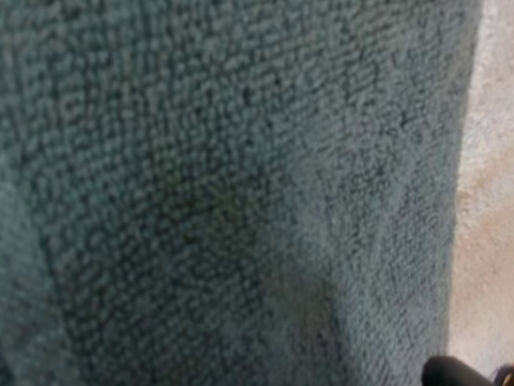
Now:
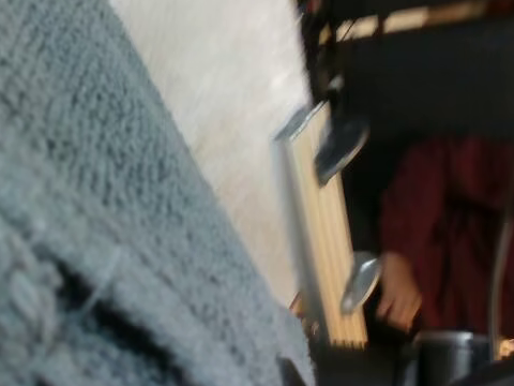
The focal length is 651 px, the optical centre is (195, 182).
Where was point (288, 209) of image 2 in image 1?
out of view
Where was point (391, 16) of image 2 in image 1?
out of view
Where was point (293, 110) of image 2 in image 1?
out of view
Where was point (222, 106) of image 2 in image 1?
out of view
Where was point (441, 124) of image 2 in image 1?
out of view
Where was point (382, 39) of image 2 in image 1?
out of view
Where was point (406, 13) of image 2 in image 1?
out of view
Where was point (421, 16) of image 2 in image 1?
out of view
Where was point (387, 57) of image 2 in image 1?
out of view
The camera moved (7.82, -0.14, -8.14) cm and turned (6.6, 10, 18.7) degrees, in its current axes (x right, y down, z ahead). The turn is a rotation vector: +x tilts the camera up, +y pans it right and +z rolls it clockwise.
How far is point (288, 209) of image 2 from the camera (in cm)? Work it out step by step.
Same point in image 1: out of view, so can't triangulate
Depth by eye ≈ 50.1 cm
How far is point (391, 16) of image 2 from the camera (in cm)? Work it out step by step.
Same point in image 1: out of view, so can't triangulate
Depth by eye ≈ 113.6 cm
